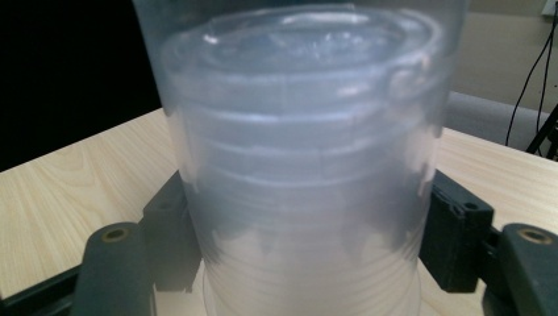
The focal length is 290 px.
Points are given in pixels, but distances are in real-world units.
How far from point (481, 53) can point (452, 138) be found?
3.709 feet

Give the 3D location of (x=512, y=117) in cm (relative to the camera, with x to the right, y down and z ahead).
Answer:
(95.3, -16.2, 115.5)

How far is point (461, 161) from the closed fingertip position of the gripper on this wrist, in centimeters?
26.7

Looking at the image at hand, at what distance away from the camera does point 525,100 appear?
1115 mm

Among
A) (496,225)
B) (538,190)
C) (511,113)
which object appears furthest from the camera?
(511,113)

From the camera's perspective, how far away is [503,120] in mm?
1222

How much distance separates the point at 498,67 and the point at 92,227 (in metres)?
1.46

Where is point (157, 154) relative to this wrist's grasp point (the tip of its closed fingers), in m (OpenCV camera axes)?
(-0.158, -0.010, 0.238)

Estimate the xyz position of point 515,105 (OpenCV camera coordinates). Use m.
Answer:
(0.973, -0.212, 1.166)

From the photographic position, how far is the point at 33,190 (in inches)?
12.30

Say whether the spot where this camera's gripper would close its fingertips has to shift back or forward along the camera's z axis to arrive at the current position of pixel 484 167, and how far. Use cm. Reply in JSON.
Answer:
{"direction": "forward", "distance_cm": 18.0}

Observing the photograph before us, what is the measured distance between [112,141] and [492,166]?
456mm

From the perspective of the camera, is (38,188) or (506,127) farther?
(506,127)

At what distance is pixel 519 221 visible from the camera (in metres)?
0.24

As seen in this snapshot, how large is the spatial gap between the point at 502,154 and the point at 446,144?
0.05m

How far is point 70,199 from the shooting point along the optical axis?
29.5 cm

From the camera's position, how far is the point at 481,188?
10.61 inches

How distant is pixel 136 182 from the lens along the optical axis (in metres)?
0.31

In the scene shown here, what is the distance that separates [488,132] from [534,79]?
0.922 ft

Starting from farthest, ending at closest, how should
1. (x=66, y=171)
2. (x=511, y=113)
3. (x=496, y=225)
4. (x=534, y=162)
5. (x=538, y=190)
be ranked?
(x=511, y=113)
(x=66, y=171)
(x=534, y=162)
(x=538, y=190)
(x=496, y=225)

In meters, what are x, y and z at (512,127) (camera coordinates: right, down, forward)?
(0.983, -0.128, 1.192)

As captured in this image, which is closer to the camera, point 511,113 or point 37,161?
point 37,161

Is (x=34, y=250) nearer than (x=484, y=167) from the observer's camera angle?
Yes

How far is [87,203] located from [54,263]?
0.229 feet

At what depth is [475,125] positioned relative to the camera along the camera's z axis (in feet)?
4.30

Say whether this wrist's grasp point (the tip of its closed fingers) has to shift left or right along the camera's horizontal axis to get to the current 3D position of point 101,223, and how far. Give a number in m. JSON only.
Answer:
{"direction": "left", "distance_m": 0.174}

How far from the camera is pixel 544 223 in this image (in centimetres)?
23.4
